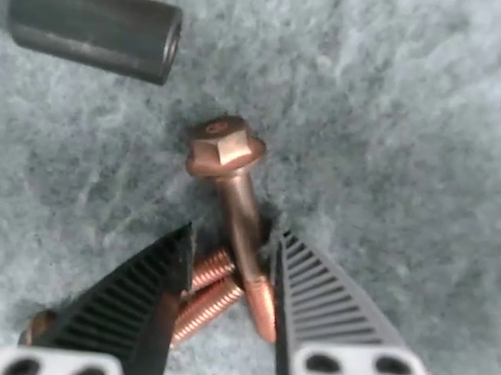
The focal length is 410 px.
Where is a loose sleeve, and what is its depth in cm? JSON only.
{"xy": [95, 23], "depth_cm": 8.2}
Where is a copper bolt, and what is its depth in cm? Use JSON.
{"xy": [229, 152], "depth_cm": 9.5}
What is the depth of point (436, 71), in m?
0.089
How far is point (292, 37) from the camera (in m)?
0.087
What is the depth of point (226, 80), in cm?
9.1
